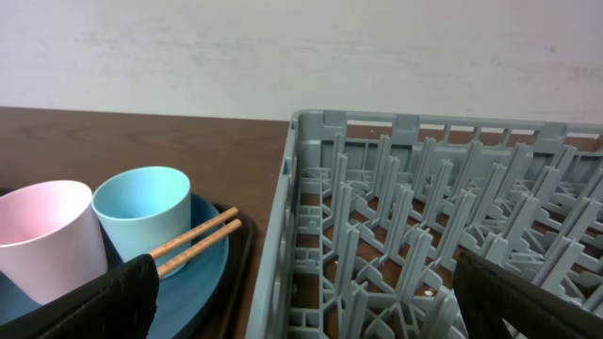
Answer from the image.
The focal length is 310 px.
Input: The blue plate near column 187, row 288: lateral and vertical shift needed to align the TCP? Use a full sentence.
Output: The gripper is lined up with the blue plate once it moves 10.2 centimeters to the left and 14.2 centimeters down.
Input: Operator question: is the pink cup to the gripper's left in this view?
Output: Yep
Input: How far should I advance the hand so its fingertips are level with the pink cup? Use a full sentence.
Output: The along-axis distance from the fingertips to the pink cup works out to 10.1 centimeters.
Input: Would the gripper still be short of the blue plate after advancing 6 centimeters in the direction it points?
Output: Yep
